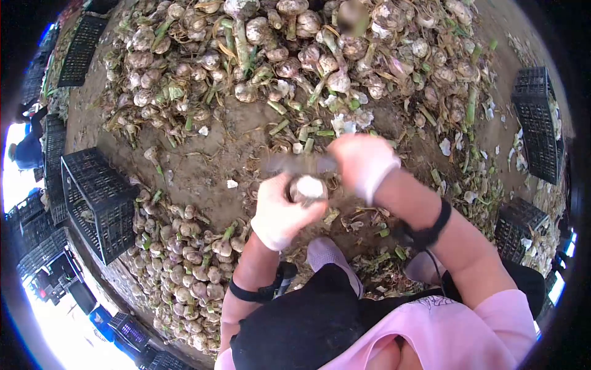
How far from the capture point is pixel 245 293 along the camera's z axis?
0.25 metres

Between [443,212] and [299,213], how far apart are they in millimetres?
204

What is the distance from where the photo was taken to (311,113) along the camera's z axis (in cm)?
41.1

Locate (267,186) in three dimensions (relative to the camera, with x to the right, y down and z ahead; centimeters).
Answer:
(-3.4, 0.1, 24.2)

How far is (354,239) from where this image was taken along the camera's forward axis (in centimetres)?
46.3

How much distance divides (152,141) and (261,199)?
499 millimetres

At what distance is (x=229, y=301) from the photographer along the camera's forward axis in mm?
259

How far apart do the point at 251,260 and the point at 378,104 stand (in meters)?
0.41

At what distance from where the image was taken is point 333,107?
0.38m

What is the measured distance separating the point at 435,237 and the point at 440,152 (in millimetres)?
306

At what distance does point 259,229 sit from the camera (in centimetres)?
23.4

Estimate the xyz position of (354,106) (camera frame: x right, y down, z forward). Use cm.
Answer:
(13.2, -17.1, 37.1)

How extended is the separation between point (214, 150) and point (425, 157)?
1.794ft

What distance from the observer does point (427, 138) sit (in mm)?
376

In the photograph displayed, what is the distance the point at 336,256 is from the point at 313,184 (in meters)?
0.29

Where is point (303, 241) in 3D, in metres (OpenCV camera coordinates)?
(0.027, 0.148, 0.486)

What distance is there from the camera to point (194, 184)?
0.49 meters

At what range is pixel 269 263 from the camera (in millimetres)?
260
